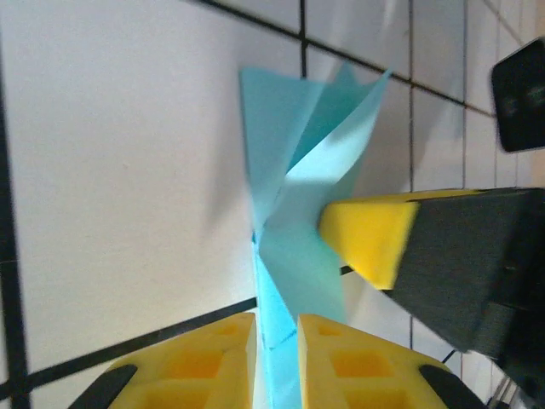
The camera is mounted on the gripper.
1. Tell which is farther away: the spot at pixel (45, 219) or the spot at pixel (405, 285).
Options: the spot at pixel (45, 219) | the spot at pixel (405, 285)
the spot at pixel (405, 285)
2. distance from camera to the spot at pixel (479, 285)?
Options: 523 mm | 243 mm | 113 mm
113 mm
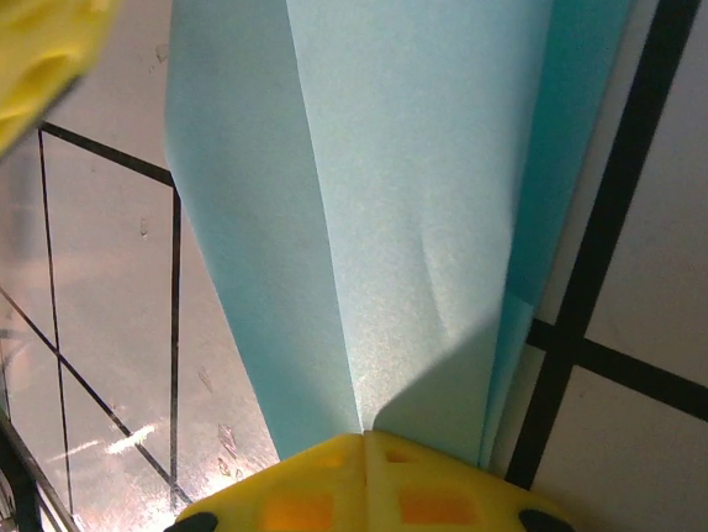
3. Tell which is farther away: the spot at pixel (444, 66) or the spot at pixel (17, 199).
Options: the spot at pixel (17, 199) | the spot at pixel (444, 66)
the spot at pixel (17, 199)
4. distance from camera to the spot at pixel (487, 27)?
Options: 62 mm | 28 mm
62 mm
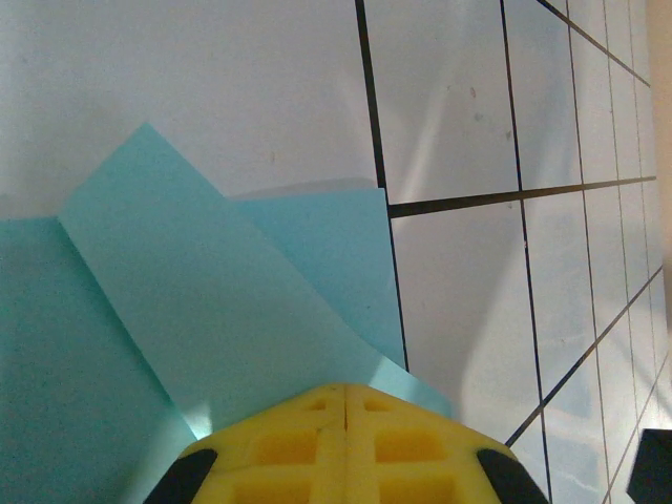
5. Tell which is farther away: the spot at pixel (56, 336) or the spot at pixel (382, 322).
Options: the spot at pixel (56, 336) | the spot at pixel (382, 322)
the spot at pixel (382, 322)
6. distance from camera to the spot at pixel (25, 92)?
Options: 206 mm | 60 mm | 379 mm | 111 mm
60 mm
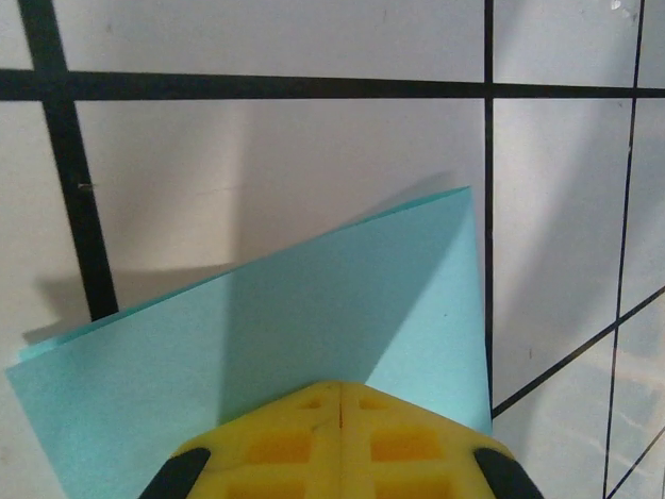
7. Tell which is farther away: the spot at pixel (554, 264) or the spot at pixel (397, 78).
Options: the spot at pixel (397, 78) | the spot at pixel (554, 264)
the spot at pixel (554, 264)
8. distance from camera to the spot at pixel (446, 229)?
Options: 234 mm | 1078 mm | 502 mm | 109 mm
109 mm
